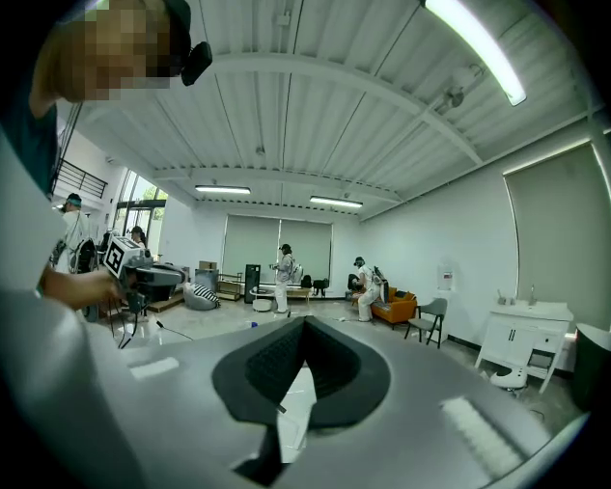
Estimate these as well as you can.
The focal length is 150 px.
Question: I'm trying to figure out if point (193, 150) or point (182, 185) is closer to the camera. Which?
Answer: point (193, 150)

Question: Depth-wise, which is further back, point (333, 132) or point (221, 208)?
Answer: point (221, 208)

Question: Now determine: point (332, 231) or point (285, 160), which is farther from the camera?
Answer: point (332, 231)

Question: Camera distance of point (268, 248)? Measure in centimeters.
Answer: 476

Question: How far is point (332, 231) located from point (333, 132)? Measure in centimeters.
Answer: 360

